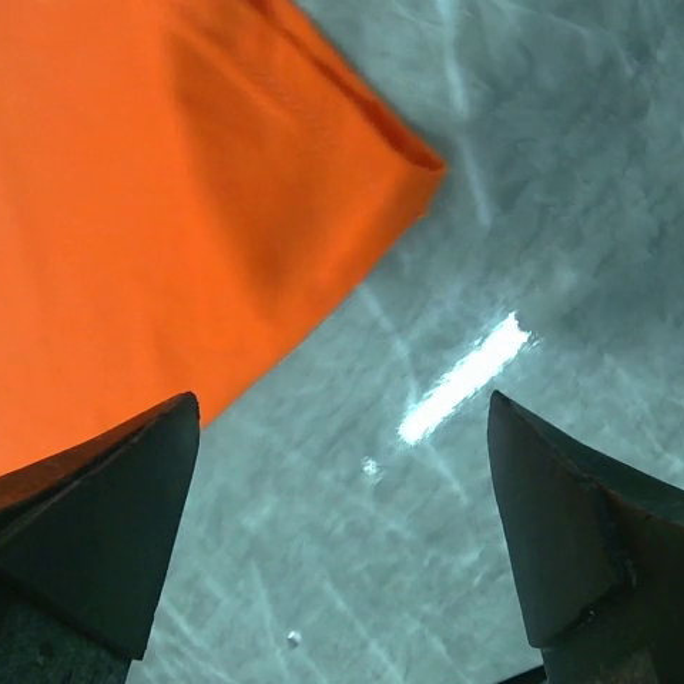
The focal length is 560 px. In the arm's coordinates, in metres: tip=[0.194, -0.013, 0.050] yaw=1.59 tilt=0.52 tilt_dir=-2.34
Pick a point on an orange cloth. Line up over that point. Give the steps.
Orange cloth: pixel (109, 200)
Where the gripper would land: (393, 337)
Gap right in the image ≈ -0.105 m
Gap up in the image ≈ 0.035 m
Image right, in the arm's axes = (cos(yaw), sin(yaw)) = (cos(1.59), sin(1.59)) = (-0.019, 1.000)
Image up, in the arm's axes = (-sin(yaw), cos(yaw)) = (-1.000, -0.019)
Move = gap right × image right + gap up × image up = -0.105 × (-0.019, 1.000) + 0.035 × (-1.000, -0.019) = (-0.033, -0.106) m
New position = tip + move = (0.194, -0.013) + (-0.033, -0.106) = (0.161, -0.119) m
Length of the move = √((-0.033)² + (-0.106)²) = 0.111 m
Lined up already (within 0.02 m)? 0.111 ≥ 0.02, so no
